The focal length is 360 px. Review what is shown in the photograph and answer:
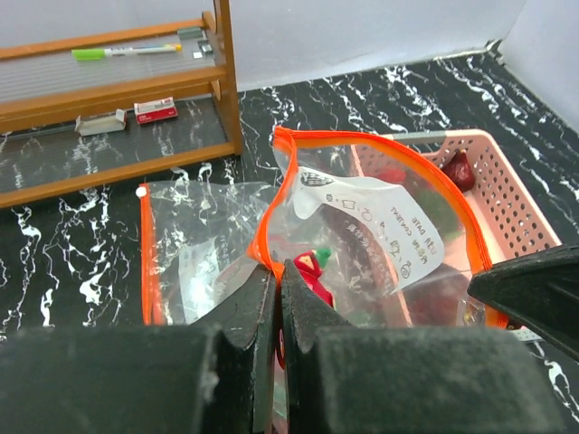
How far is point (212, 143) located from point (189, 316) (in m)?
0.298

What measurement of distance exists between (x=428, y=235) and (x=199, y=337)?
0.683ft

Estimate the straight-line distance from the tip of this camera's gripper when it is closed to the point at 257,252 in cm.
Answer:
1.6

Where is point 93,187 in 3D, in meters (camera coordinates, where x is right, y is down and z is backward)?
(-0.289, -0.049, -0.538)

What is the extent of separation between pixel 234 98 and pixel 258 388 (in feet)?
1.540

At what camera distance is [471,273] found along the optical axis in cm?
19.8

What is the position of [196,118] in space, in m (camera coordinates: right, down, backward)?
(-0.153, -0.179, -0.630)

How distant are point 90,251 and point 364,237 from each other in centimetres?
39.7

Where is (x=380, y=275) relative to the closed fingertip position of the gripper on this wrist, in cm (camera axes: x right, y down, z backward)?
(6.5, 1.7, -8.2)

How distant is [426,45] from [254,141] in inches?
18.04

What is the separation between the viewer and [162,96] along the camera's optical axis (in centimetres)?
61.8

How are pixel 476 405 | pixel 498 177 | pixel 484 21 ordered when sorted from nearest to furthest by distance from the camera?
pixel 476 405 < pixel 498 177 < pixel 484 21

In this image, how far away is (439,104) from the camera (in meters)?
0.673

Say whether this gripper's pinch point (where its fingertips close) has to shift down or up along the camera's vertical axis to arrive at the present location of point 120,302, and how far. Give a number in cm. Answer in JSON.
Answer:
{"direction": "down", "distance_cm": 8.4}

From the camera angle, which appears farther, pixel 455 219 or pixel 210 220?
pixel 210 220

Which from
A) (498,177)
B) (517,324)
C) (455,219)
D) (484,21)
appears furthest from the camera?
(484,21)

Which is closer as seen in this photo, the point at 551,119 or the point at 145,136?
the point at 145,136

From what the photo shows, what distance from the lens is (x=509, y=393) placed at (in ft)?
0.097

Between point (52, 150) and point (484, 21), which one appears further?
point (484, 21)

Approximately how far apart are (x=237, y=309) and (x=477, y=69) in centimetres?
85.2

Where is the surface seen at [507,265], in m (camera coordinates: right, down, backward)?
(0.112, 0.023, -0.174)

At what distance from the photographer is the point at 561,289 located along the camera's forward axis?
5.96 inches

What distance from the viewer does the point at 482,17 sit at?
74.5 centimetres

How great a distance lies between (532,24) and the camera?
29.16 inches

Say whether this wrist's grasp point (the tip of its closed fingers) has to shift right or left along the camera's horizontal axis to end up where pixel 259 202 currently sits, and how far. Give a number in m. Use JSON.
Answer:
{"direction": "left", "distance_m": 0.034}

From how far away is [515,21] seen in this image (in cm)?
77.7

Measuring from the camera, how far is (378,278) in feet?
0.761
